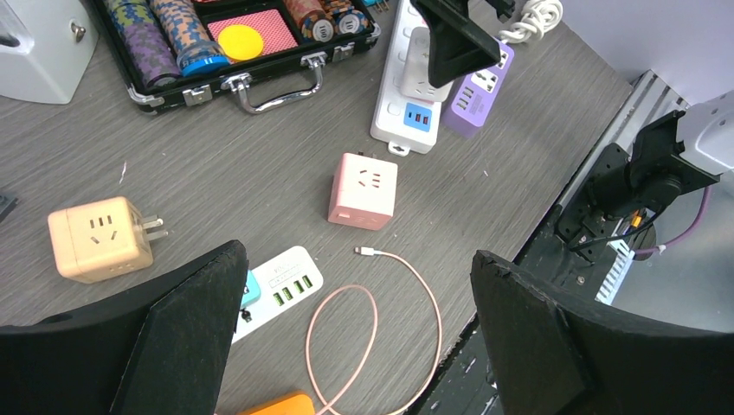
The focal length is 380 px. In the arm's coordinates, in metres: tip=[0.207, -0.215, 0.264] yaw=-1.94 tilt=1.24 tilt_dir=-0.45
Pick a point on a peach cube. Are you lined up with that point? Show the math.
Peach cube: at (91, 238)
Where the gripper would land if lowered vertically: (301, 311)
Error right in the image ≈ -0.178 m
Error up in the image ≈ 0.047 m
Image right, in the arm's axes = (cos(yaw), sin(yaw)) = (cos(-1.94), sin(-1.94)) = (-0.361, -0.933)
Image up, in the arm's axes = (-sin(yaw), cos(yaw)) = (0.933, -0.361)
Move = error right × image right + error up × image up = -0.178 × (-0.361, -0.933) + 0.047 × (0.933, -0.361) = (0.108, 0.149) m
New position = tip + move = (0.207, -0.215) + (0.108, 0.149) = (0.315, -0.066) m
Distance to move = √(0.108² + 0.149²) = 0.184 m
Lined up (within 0.02 m)? 0.184 ≥ 0.02, so no
